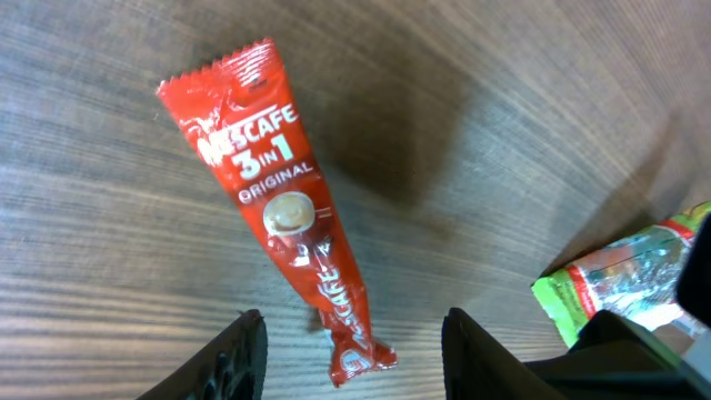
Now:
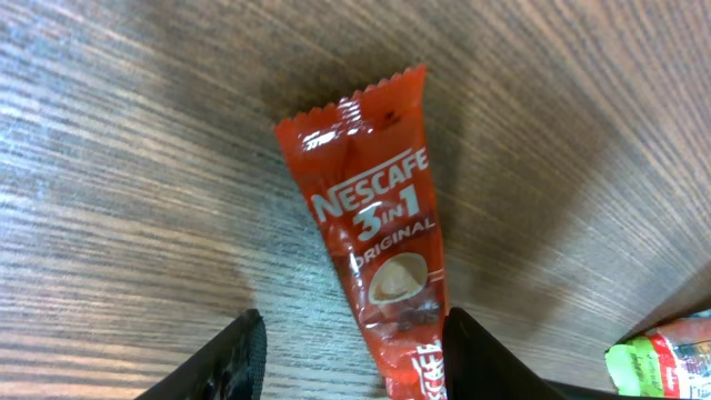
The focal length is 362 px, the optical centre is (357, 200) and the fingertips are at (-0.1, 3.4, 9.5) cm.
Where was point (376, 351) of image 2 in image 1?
[291, 278]
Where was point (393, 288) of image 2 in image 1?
[289, 221]
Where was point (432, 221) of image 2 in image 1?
[310, 165]
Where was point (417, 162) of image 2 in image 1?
[283, 116]
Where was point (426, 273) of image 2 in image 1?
[313, 210]
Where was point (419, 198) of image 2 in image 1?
[291, 145]
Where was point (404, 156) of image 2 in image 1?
[271, 111]
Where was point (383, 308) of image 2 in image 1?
[283, 239]
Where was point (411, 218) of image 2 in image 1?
[288, 162]
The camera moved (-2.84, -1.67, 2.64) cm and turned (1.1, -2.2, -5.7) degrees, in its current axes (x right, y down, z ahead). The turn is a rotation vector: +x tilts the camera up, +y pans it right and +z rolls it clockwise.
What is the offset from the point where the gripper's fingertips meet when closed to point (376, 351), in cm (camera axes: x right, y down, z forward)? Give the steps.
Same point in image 1: (291, 278)
Lens distortion: small
With the camera's turn undone = (291, 278) rotated by (-1.1, 2.2, 5.7) degrees = (297, 279)
Shift in x = 297 - 376 = -79 px
Pixels from centre = 297 - 357 = -60 px
Depth = (focal length * move right - pixels from centre * move ahead) / shift = (362 * (-2.84) - (-60) * 2.64) / (-79) = (-1028.08 - (-158.4)) / (-79) = -869.68 / (-79) = 11.0 cm
Right of the camera = (x - centre x) * depth / focal length = (376 - 357) * 11.0 / 362 = 0.6 cm
Down from the camera = (y - centre y) * depth / focal length = (351 - 200) * 11.0 / 362 = 4.6 cm
Offset = (right, down, depth) - fingertips = (0.6, 4.6, 11.0) - (-0.1, 3.4, 9.5) = (0.7, 1.2, 1.5) cm
If I closed now, would that point be between the fingertips? maybe
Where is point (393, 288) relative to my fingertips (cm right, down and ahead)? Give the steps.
Same point in image 1: (289, 221)
Lens distortion: small
With the camera's turn undone = (289, 221) rotated by (-1.1, 2.2, 5.7) degrees = (301, 222)
Shift in x = 301 - 393 = -92 px
Pixels from centre = 301 - 357 = -56 px
Depth = (focal length * move right - pixels from centre * move ahead) / shift = (362 * (-2.84) - (-56) * 2.64) / (-92) = (-1028.08 - (-147.84)) / (-92) = -880.24 / (-92) = 9.6 cm
Right of the camera = (x - centre x) * depth / focal length = (393 - 357) * 9.6 / 362 = 1.0 cm
Down from the camera = (y - centre y) * depth / focal length = (288 - 200) * 9.6 / 362 = 2.3 cm
Offset = (right, down, depth) - fingertips = (1.0, 2.3, 9.6) - (-0.1, 3.4, 9.5) = (1.1, -1.1, 0.1) cm
If I closed now, would that point be between the fingertips? maybe
